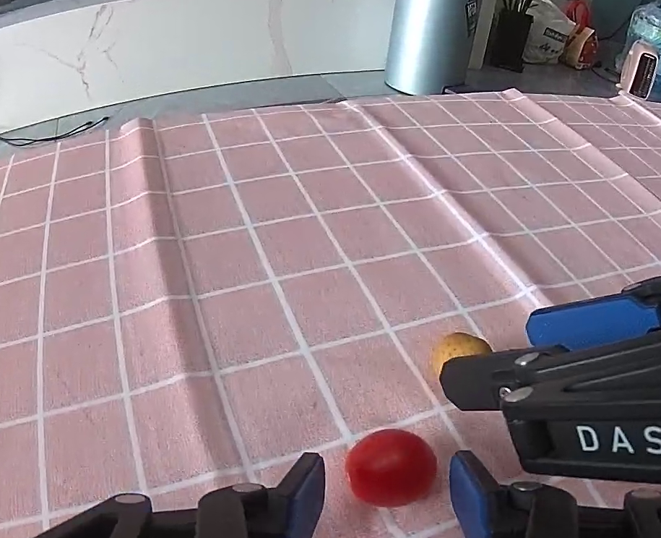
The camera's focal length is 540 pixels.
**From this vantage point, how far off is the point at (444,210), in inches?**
Around 12.6 inches.

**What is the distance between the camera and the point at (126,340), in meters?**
Around 0.228 meters.

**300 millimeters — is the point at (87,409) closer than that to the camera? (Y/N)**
Y.

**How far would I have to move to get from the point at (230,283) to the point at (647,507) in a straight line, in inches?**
Around 8.4 inches.

